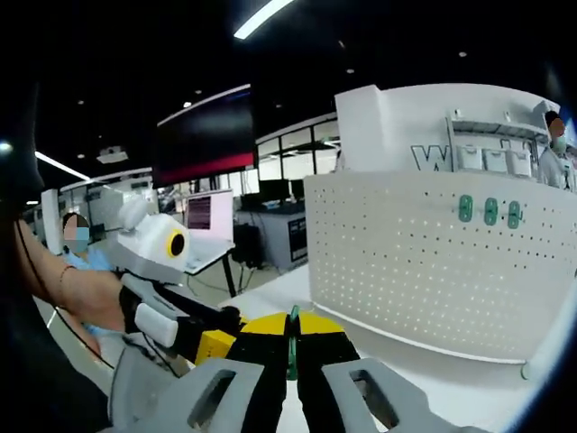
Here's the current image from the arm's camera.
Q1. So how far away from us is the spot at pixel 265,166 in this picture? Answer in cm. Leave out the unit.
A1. 528.5

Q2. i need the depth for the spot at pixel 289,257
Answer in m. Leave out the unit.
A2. 2.531

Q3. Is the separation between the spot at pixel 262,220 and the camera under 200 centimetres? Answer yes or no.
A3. no

